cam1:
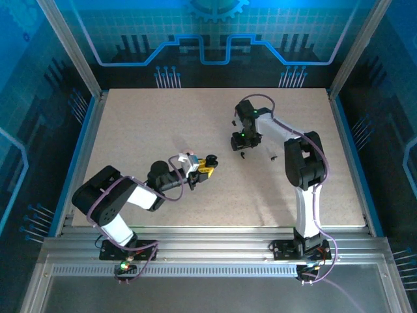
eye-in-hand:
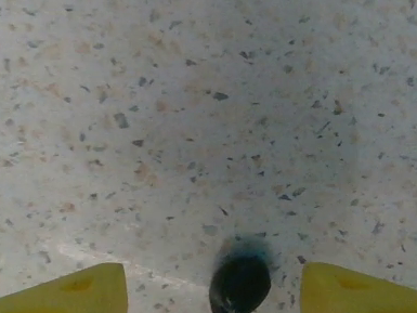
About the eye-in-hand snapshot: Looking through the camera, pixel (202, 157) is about 118 mm away.
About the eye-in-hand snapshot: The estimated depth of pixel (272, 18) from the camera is 104 mm.
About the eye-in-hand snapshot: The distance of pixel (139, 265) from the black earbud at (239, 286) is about 32 mm.
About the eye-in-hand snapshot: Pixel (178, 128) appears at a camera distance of 116 mm.
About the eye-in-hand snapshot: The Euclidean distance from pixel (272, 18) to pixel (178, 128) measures 38 mm.
